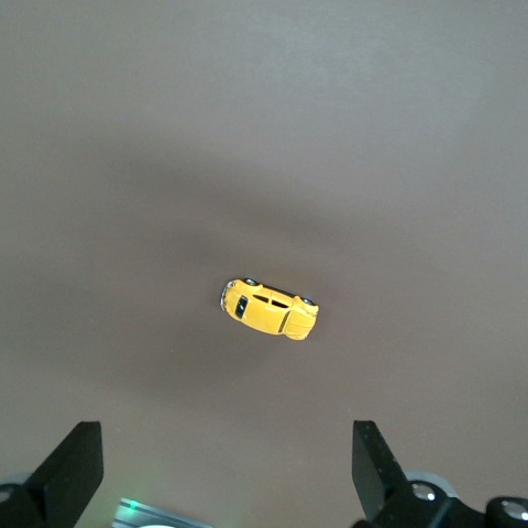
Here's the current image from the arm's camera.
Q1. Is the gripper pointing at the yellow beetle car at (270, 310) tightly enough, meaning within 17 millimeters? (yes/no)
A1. No.

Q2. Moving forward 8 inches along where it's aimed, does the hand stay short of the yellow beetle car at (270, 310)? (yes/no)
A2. Yes.

